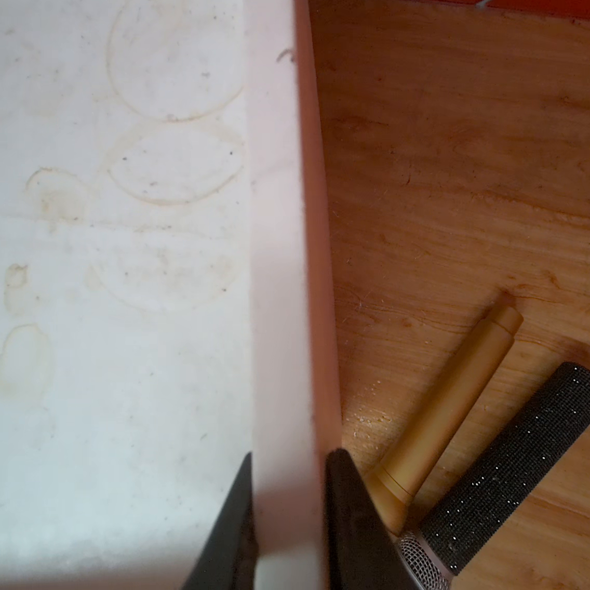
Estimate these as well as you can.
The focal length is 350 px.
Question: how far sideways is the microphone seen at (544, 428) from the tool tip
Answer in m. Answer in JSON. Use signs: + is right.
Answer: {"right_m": 0.195}

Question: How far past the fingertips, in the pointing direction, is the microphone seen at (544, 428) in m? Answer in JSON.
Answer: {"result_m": 0.136}

